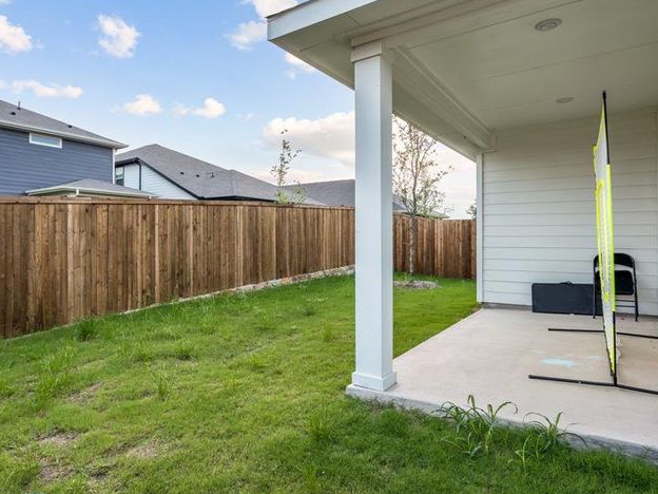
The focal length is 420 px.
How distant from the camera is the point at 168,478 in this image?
6.07 ft

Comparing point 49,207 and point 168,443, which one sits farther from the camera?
point 49,207

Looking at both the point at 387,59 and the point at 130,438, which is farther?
the point at 387,59

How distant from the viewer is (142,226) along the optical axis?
5375mm

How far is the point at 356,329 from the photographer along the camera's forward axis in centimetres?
281

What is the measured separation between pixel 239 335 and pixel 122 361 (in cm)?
121

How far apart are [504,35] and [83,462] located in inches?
142

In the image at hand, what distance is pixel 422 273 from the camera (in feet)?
36.0

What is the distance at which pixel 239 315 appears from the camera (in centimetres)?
518

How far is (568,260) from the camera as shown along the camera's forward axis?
5837 millimetres

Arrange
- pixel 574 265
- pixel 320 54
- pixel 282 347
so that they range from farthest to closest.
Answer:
pixel 574 265 > pixel 282 347 > pixel 320 54

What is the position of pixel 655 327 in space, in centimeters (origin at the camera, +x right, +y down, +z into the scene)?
(340, 84, 492)

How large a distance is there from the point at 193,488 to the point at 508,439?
5.17 feet

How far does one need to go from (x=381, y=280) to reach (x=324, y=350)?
1.32 meters

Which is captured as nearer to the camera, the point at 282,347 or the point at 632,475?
the point at 632,475

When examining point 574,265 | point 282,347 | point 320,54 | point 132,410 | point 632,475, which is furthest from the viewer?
point 574,265

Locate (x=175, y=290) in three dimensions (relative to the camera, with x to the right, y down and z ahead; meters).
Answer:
(-2.23, 0.63, 5.83)

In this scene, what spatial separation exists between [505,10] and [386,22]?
2.14 ft

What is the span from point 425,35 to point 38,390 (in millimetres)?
3467

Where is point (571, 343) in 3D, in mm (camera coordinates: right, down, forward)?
(2221, 893, 4261)

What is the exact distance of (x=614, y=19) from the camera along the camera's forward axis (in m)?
2.88

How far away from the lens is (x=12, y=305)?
4046 mm

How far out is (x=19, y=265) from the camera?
410 centimetres
